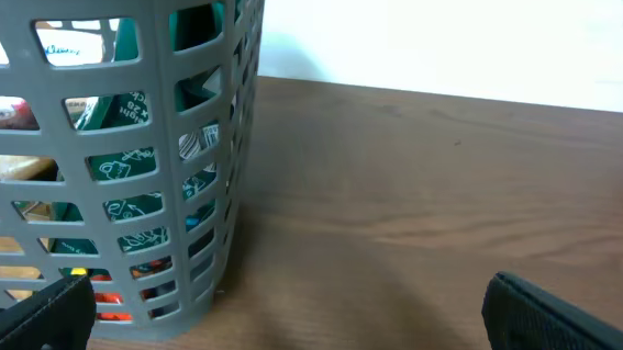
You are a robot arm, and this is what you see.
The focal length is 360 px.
Comparing the point at 613,156 and the point at 118,342, the more distant object is the point at 613,156.
Seen from the camera, the point at 390,112 lies at a depth of fifty-five centimetres.
The 3D distance between the point at 357,162 and the point at 613,156 comes to thirty-five centimetres.
Seen from the camera, the point at 333,29 lies at a depth of fifty-six centimetres.
The point at 390,112 and the point at 118,342 sit about fifty-one centimetres from each other.
The point at 402,112 sits fifty-five centimetres from the camera.
Of the point at 357,162 and the point at 601,45, the one farther from the camera is the point at 601,45.
